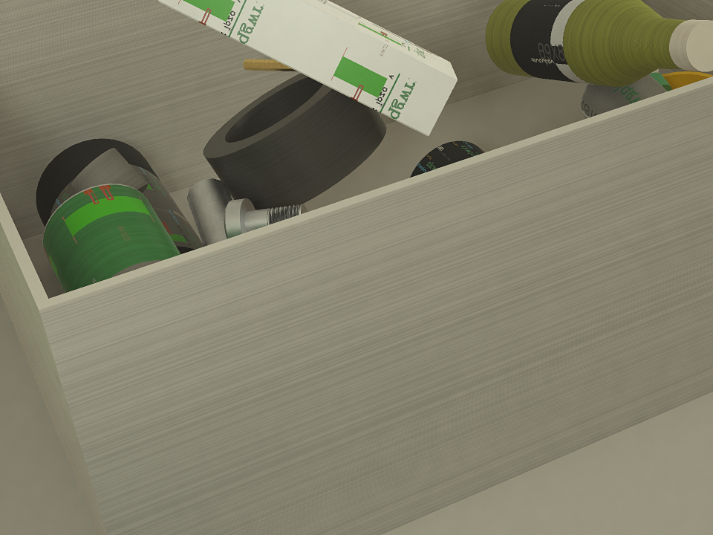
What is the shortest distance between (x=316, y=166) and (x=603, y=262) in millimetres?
193

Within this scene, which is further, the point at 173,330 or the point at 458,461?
the point at 458,461

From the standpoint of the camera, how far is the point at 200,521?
23.81 inches

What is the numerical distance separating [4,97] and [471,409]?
16.81 inches

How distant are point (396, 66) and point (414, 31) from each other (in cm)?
33.8

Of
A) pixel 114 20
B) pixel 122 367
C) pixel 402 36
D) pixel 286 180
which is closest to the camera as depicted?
pixel 122 367

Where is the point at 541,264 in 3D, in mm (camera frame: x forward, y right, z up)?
(616, 94, 2)

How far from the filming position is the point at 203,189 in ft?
2.475

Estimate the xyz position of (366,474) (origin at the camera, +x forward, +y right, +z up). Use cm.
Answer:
(64.1, 0.5, -10.9)

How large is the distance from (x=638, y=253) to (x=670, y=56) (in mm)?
152

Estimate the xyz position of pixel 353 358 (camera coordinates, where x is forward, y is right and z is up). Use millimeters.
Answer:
(593, -2, -44)

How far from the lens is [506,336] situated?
2.078 feet

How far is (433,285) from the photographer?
59.1cm

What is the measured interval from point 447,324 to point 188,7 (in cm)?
22.3

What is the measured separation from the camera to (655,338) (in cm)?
68.9

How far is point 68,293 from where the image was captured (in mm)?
506

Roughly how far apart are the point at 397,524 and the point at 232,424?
0.469 ft

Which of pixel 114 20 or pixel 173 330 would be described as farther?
pixel 114 20

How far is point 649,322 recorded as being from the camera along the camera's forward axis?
0.679 metres

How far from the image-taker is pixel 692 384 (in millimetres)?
728

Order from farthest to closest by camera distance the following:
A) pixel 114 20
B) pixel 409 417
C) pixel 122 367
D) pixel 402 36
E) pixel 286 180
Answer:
pixel 402 36 → pixel 114 20 → pixel 286 180 → pixel 409 417 → pixel 122 367

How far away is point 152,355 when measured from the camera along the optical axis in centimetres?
53.7

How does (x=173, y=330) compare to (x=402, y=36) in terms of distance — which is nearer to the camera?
(x=173, y=330)
